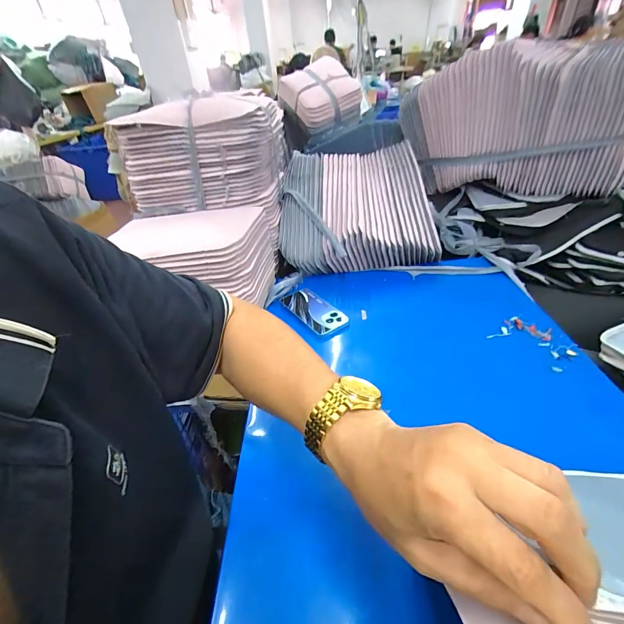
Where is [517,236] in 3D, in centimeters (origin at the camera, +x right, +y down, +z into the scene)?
(56.3, -20.7, 90.2)

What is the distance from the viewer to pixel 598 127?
766 mm

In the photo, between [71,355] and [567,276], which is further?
[567,276]

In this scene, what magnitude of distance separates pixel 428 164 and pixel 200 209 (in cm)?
70.5

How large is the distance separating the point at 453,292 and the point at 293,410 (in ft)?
1.80

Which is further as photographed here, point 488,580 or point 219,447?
point 219,447

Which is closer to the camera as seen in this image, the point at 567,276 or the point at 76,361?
the point at 76,361

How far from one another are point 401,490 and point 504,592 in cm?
6.1

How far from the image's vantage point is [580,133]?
0.79m

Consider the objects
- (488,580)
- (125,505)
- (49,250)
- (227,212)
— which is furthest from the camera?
(227,212)

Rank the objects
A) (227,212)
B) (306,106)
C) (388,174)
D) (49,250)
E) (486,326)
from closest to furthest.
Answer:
(49,250), (486,326), (227,212), (388,174), (306,106)

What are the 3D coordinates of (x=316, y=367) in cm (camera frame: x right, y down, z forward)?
(0.4, 5.1, 30.2)

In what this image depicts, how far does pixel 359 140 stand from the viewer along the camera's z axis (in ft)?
3.75

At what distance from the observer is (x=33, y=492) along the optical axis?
16.2 centimetres

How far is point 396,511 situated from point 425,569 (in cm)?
3.3

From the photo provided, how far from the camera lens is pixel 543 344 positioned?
57.5 centimetres

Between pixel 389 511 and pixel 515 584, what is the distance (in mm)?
60

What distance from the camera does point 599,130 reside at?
2.516 feet

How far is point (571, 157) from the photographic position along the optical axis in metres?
0.82

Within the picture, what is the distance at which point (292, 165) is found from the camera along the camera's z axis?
0.87m

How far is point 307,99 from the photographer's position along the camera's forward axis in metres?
1.27

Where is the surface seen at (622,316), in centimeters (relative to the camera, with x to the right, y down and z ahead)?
(59.1, 0.9, 62.7)

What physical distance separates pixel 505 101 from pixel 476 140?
12.5 cm
